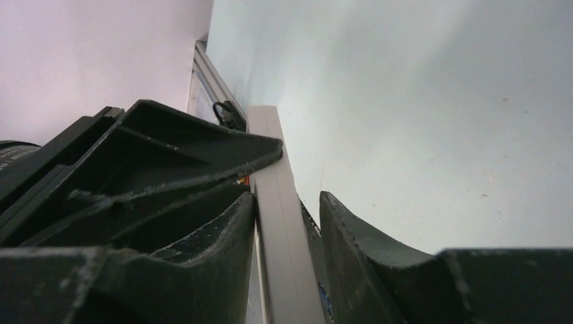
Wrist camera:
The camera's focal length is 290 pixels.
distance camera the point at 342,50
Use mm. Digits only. 298
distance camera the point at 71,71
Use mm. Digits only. 576
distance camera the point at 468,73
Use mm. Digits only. 203
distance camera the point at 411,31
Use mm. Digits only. 235
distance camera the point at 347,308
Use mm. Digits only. 80
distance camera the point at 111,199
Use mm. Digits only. 114
